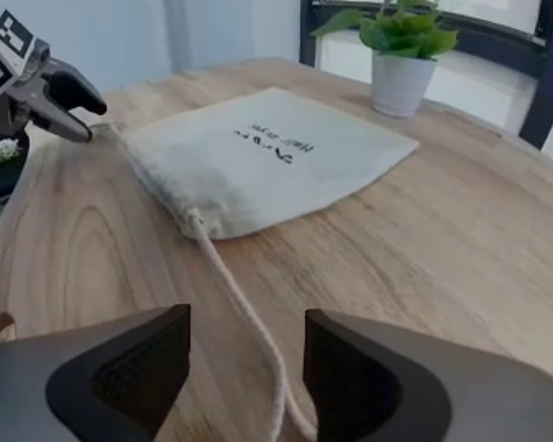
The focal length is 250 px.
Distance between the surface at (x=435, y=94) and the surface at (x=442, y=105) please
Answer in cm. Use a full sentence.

Taking depth into account, the surface at (x=435, y=94) and the surface at (x=442, y=105) are 39.9 centimeters apart.

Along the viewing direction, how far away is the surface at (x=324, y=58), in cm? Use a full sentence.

The camera is separated from the surface at (x=324, y=58) by 99.8 centimeters.

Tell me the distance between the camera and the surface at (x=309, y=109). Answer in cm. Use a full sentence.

The estimated depth of the surface at (x=309, y=109) from the camera is 36.6 centimeters.

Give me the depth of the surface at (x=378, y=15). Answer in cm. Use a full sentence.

From the viewpoint of this photo, the surface at (x=378, y=15) is 29.9 centimeters away.

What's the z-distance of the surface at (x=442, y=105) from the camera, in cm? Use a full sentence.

From the lens, the surface at (x=442, y=105) is about 44.0 centimeters away.

